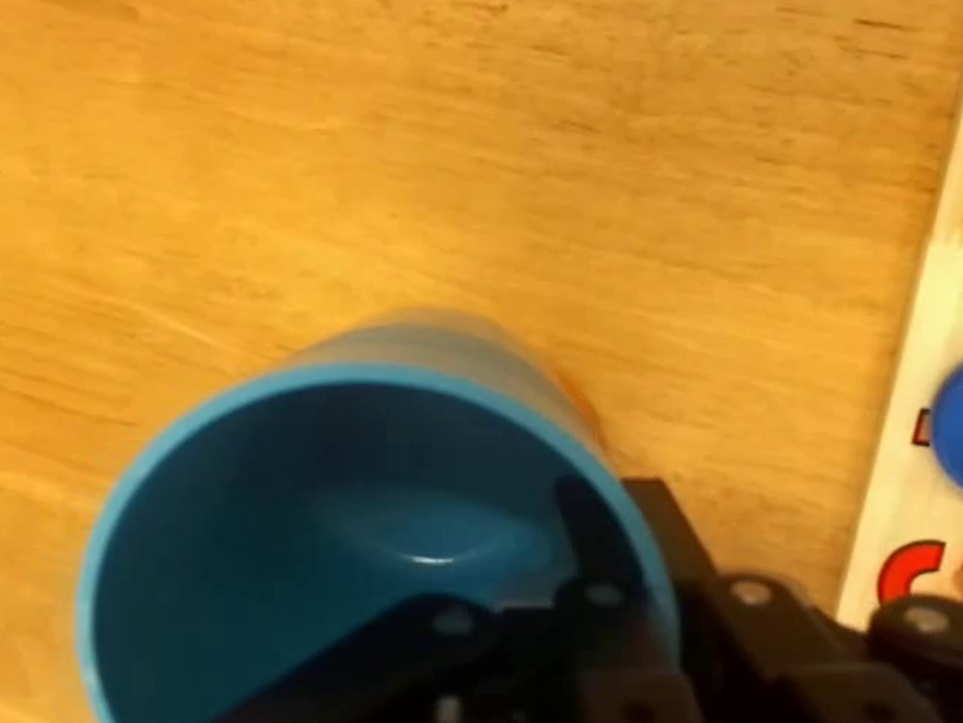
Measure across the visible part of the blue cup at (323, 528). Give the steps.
True span ~ 7.0 cm
Edges: (80, 579), (609, 469)
Apparent span = sqrt((609 - 80)**2 + (579 - 469)**2) = 540 px
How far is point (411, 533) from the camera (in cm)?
22.2
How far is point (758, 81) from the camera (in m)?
0.26
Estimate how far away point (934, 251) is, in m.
0.24
